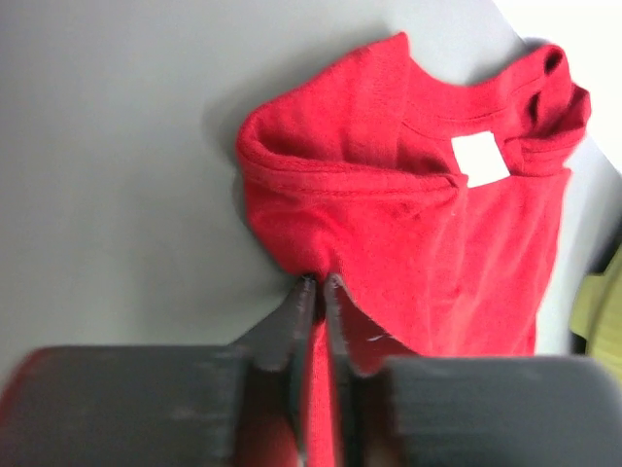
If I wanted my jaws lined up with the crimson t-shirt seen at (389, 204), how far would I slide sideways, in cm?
It's 2.8 centimeters to the right.

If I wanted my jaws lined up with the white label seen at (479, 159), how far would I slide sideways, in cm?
It's 8.6 centimeters to the right.

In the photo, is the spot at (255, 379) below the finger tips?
Yes.

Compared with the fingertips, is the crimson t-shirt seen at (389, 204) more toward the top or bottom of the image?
The crimson t-shirt seen at (389, 204) is nearer the top of the image than the fingertips.

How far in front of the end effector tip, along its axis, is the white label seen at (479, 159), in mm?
About 81 millimeters.

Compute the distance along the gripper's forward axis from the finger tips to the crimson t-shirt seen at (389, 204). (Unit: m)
0.025 meters forward.

